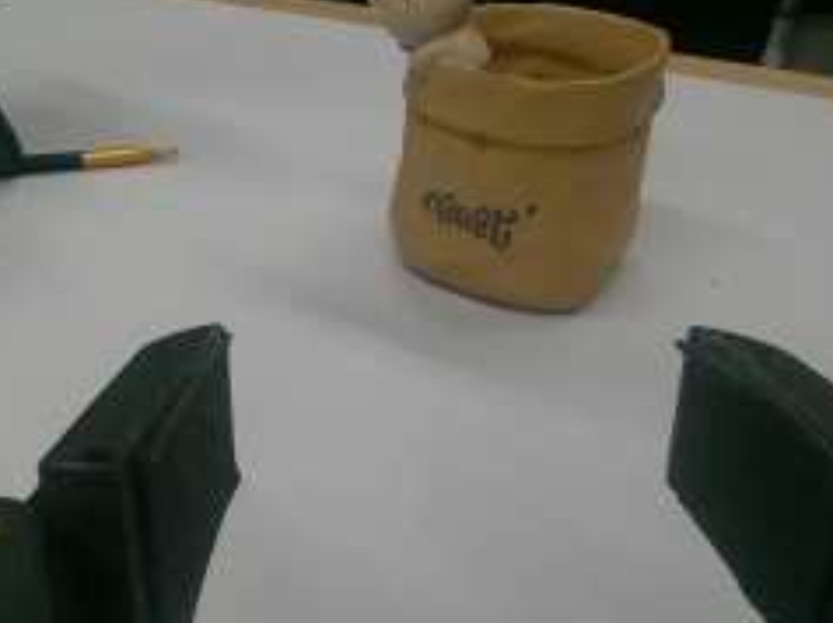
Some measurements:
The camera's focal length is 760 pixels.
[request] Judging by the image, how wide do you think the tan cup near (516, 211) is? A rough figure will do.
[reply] 3 inches
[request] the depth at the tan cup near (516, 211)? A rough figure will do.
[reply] 9 inches
